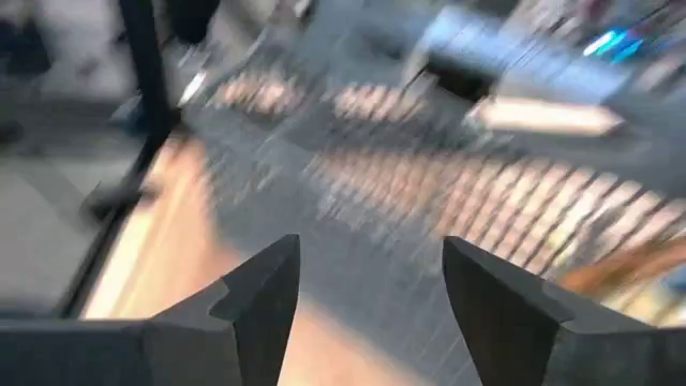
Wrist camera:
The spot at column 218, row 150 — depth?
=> I'd estimate 0.265m.
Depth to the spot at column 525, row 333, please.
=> Depth: 0.067m.
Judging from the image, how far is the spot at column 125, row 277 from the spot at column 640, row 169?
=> Roughly 0.356m.
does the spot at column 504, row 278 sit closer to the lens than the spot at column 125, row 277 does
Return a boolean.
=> true
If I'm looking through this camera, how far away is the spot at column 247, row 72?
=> Around 0.265m.
